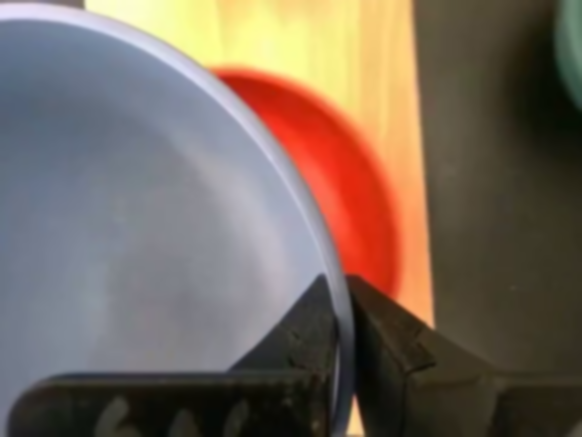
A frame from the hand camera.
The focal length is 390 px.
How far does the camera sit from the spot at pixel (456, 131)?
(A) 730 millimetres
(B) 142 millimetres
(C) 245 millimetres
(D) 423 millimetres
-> (C) 245 millimetres
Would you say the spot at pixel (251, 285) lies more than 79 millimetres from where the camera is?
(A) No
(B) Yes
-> (B) Yes
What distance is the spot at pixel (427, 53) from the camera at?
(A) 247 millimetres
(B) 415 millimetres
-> (A) 247 millimetres
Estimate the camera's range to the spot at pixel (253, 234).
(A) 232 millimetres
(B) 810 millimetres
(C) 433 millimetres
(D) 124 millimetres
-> (D) 124 millimetres
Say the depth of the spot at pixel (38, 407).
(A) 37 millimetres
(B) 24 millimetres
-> (A) 37 millimetres
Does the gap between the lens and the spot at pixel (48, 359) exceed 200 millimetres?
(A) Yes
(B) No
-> (B) No
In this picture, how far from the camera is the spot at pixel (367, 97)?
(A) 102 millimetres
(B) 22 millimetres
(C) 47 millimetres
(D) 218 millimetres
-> (D) 218 millimetres
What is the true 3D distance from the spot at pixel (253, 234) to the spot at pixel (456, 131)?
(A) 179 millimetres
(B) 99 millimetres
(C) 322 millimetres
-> (A) 179 millimetres
